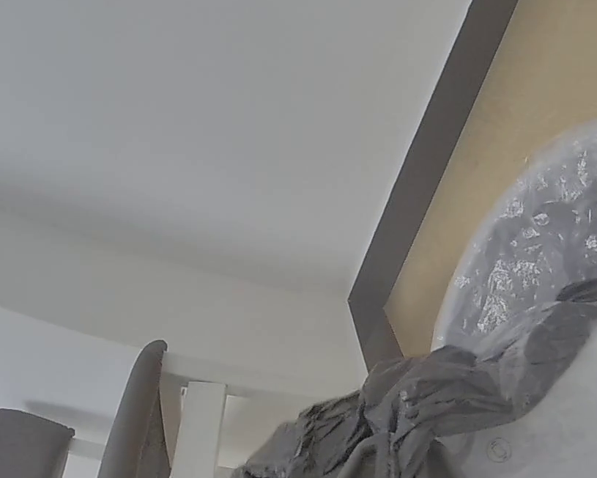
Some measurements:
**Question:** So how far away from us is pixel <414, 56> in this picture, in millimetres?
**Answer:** It's roughly 670mm from the lens.

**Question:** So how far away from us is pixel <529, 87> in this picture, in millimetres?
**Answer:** It's roughly 528mm from the lens.

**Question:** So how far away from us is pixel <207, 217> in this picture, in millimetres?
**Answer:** It's roughly 788mm from the lens.

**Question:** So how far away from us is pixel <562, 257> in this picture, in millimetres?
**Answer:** It's roughly 161mm from the lens.

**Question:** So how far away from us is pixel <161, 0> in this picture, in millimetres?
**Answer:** It's roughly 621mm from the lens.

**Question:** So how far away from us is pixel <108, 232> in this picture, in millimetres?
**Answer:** It's roughly 792mm from the lens.

